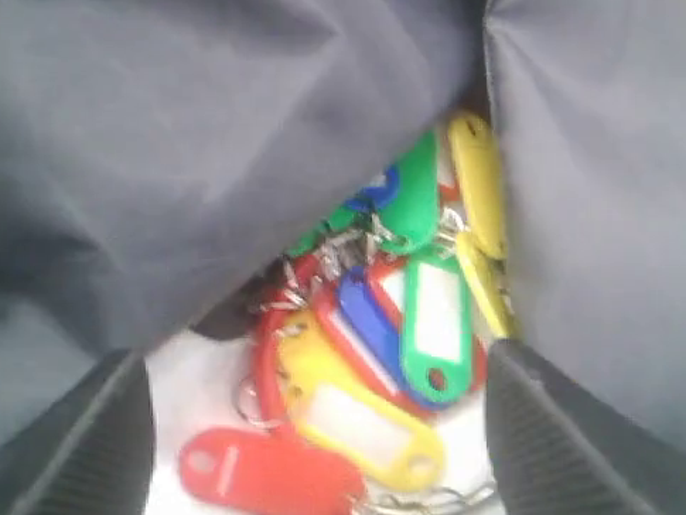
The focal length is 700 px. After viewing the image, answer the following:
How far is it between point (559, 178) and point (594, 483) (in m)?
0.148

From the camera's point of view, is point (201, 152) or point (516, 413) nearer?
point (516, 413)

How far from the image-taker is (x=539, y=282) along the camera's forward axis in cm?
21.1

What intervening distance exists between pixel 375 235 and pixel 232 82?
63 millimetres

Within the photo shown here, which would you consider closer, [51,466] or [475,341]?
[51,466]

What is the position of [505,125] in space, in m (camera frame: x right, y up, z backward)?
(0.049, 0.040, -0.213)

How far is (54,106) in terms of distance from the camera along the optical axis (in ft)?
0.537

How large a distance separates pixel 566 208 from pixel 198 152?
0.112 metres

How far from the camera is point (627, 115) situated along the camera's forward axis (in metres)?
0.227

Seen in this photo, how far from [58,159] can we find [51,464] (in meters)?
0.102

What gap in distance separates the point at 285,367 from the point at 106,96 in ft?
0.307

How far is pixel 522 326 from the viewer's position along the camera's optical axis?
21.1 centimetres

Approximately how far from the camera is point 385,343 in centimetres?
20.6

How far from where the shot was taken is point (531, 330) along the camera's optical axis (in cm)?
21.0

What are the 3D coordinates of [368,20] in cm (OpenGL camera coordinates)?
(0.7, 6.5, -19.0)

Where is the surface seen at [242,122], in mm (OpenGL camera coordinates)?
(-26, 35, -176)

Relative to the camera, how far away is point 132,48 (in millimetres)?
172

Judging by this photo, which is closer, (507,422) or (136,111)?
(507,422)

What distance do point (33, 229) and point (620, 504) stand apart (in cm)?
14.3

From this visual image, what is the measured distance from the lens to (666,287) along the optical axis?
8.42 inches

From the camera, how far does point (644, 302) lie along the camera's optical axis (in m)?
0.212
